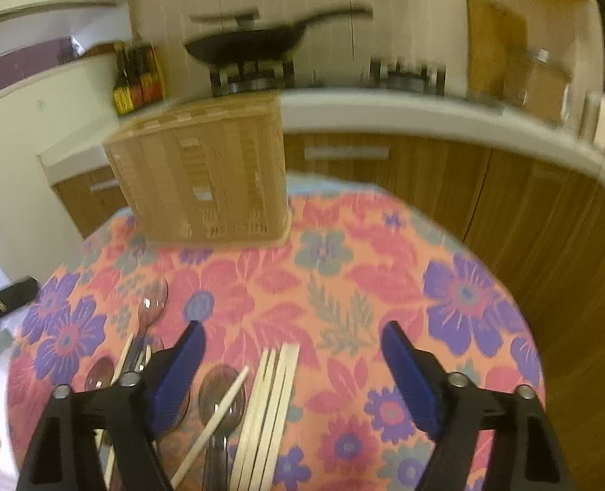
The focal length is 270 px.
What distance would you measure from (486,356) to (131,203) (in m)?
0.391

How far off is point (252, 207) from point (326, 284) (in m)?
0.102

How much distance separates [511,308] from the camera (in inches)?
8.05

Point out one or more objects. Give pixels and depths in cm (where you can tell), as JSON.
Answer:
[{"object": "clear spoon", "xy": [220, 392]}, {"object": "round table", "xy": [461, 289], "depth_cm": 22.8}, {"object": "wok", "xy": [250, 43], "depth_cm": 45.4}, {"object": "beige slotted utensil basket", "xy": [207, 181], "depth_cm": 23.2}]

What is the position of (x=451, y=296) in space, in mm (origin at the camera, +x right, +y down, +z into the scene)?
(143, 47, 222)

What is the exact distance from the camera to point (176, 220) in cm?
26.6

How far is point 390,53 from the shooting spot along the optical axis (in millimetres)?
745

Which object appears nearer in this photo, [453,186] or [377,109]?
[377,109]

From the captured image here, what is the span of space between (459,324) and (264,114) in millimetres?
242

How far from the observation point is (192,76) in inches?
31.43

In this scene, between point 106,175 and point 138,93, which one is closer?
point 106,175

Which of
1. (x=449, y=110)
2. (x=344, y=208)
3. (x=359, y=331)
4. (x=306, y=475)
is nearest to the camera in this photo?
(x=306, y=475)

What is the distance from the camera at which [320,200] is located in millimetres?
347

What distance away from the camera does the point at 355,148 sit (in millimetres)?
428

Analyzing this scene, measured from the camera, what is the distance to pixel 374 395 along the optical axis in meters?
0.164

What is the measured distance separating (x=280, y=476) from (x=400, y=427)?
3.51 inches

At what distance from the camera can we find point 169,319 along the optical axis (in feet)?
0.716

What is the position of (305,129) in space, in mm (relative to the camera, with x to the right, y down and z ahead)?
(6, -186, 397)
